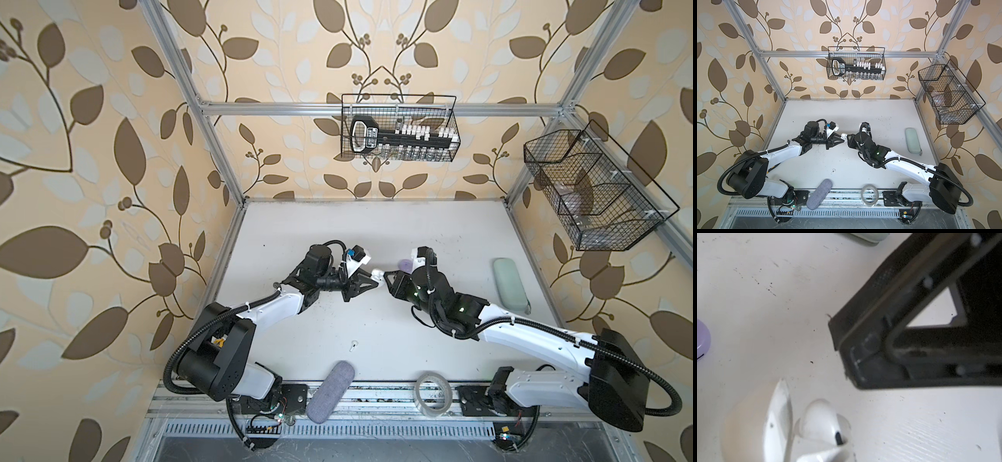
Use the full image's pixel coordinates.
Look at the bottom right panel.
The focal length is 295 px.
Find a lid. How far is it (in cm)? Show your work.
Position in the image: (756, 445)
Opposite edges: (723, 431), (789, 442)
Apparent span = √((789 - 723)² + (442 - 431)²) = 67 px
Physical span ≈ 2.0 cm
Distance from the camera = focal length × physical span / apparent span = 295 × 2.0 / 67 = 8.8 cm
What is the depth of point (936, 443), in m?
0.296
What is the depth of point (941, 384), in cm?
8.6
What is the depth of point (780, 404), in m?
0.096
